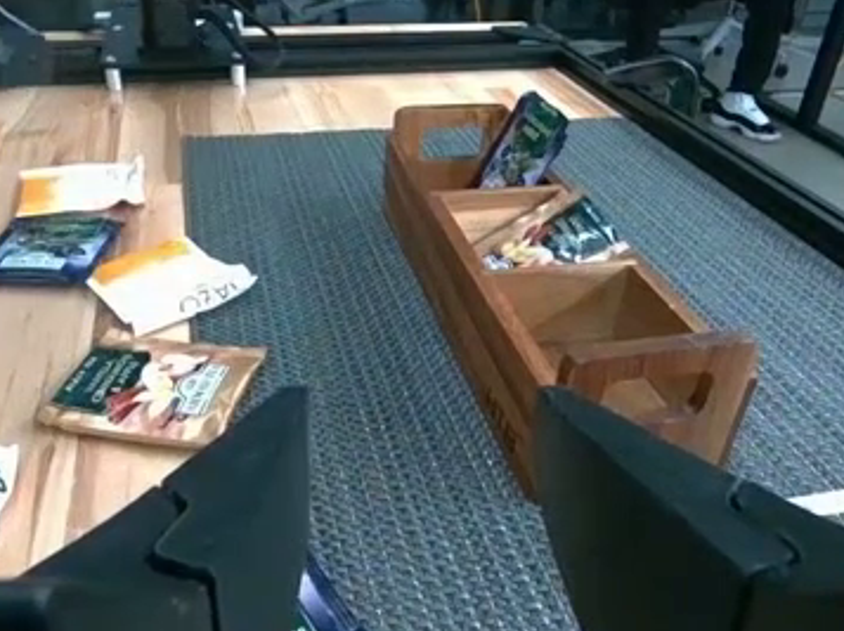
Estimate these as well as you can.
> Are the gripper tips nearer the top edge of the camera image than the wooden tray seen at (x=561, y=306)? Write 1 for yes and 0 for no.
0
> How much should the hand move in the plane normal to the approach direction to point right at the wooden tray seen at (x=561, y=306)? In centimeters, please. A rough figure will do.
8 right; 7 down
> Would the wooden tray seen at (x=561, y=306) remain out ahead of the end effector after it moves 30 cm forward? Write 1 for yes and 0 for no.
0
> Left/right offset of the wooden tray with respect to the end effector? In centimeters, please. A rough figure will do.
8 right
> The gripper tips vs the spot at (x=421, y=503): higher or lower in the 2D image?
higher
